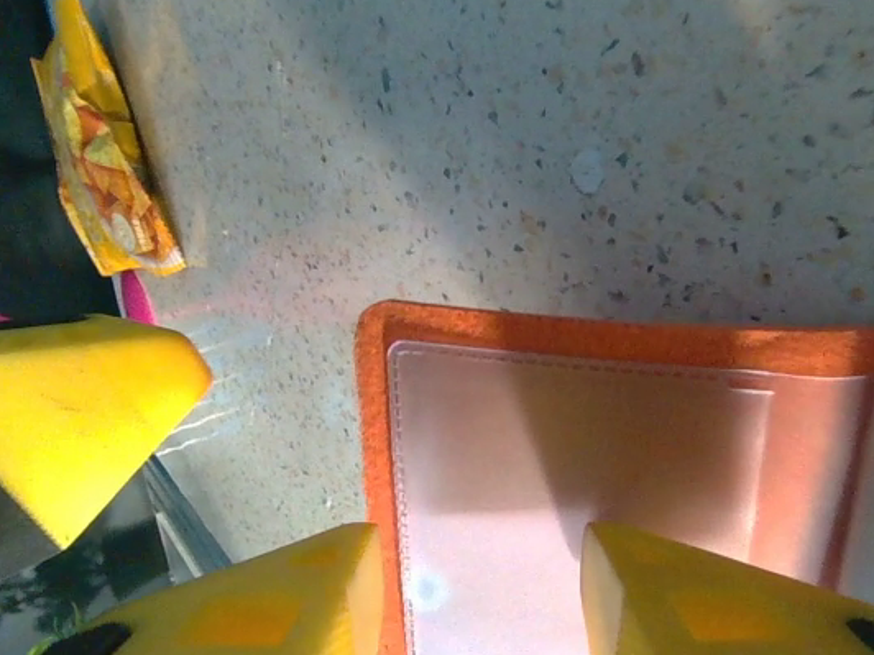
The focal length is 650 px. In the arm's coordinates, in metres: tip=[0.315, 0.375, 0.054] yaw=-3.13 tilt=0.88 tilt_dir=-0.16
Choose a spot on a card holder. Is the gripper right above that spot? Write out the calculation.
Card holder: pixel (602, 442)
Spot straight below the gripper: (540, 522)
Gap right in the picture ≈ 0.006 m
Gap up in the picture ≈ 0.015 m
Picture right, in the arm's axes = (cos(yaw), sin(yaw)) = (cos(-3.13), sin(-3.13)) = (-1.000, -0.012)
Picture up, in the arm's axes = (-sin(yaw), cos(yaw)) = (0.012, -1.000)
Move = gap right * picture right + gap up * picture up = 0.006 * (-1.000, -0.012) + 0.015 * (0.012, -1.000) = (-0.006, -0.015) m
New position = tip + move = (0.315, 0.375) + (-0.006, -0.015) = (0.309, 0.360) m
Length of the move = sqrt((-0.006)^2 + (-0.015)^2) = 0.016 m
Lined up (within 0.02 m)? 0.016 < 0.02, so yes
